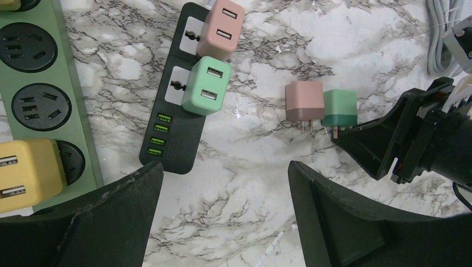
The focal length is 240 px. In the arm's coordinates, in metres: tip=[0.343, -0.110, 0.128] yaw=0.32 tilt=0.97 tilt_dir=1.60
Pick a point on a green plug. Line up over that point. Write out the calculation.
Green plug: at (339, 98)
Spot straight below the gripper: (195, 159)
Offset right in the image ≈ 0.181 m
Offset up in the image ≈ 0.071 m
Image right, in the arm's axes = (cos(yaw), sin(yaw)) = (cos(0.32), sin(0.32)) = (0.949, 0.315)
Image up, in the arm's axes = (-sin(yaw), cos(yaw)) = (-0.315, 0.949)
Move = offset right × image right + offset up × image up = 0.181 × (0.949, 0.315) + 0.071 × (-0.315, 0.949) = (0.149, 0.124) m
Target = tip + move = (0.343, -0.110) + (0.149, 0.124) = (0.492, 0.014) m
Length of the move = √(0.149² + 0.124²) = 0.194 m
Lined up before moving (within 0.02 m)? 0.194 ≥ 0.02, so no
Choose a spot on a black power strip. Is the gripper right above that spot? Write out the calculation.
Black power strip: at (174, 130)
Spot straight below the gripper: (195, 159)
Offset right in the image ≈ -0.019 m
Offset up in the image ≈ 0.027 m
Image right, in the arm's axes = (cos(yaw), sin(yaw)) = (cos(0.32), sin(0.32)) = (0.949, 0.315)
Image up, in the arm's axes = (-sin(yaw), cos(yaw)) = (-0.315, 0.949)
Move = offset right × image right + offset up × image up = -0.019 × (0.949, 0.315) + 0.027 × (-0.315, 0.949) = (-0.027, 0.020) m
Target = tip + move = (0.343, -0.110) + (-0.027, 0.020) = (0.316, -0.090) m
Length of the move = √((-0.027)² + 0.020²) = 0.034 m
Lined up (within 0.02 m)? 0.034 ≥ 0.02, so no
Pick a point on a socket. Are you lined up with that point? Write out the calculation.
Socket: at (28, 47)
Spot straight below the gripper: (195, 159)
Offset right in the image ≈ -0.127 m
Offset up in the image ≈ 0.087 m
Image right, in the arm's axes = (cos(yaw), sin(yaw)) = (cos(0.32), sin(0.32)) = (0.949, 0.315)
Image up, in the arm's axes = (-sin(yaw), cos(yaw)) = (-0.315, 0.949)
Move = offset right × image right + offset up × image up = -0.127 × (0.949, 0.315) + 0.087 × (-0.315, 0.949) = (-0.148, 0.043) m
Target = tip + move = (0.343, -0.110) + (-0.148, 0.043) = (0.195, -0.067) m
Length of the move = √((-0.148)² + 0.043²) = 0.154 m
Lined up (within 0.02 m)? 0.154 ≥ 0.02, so no
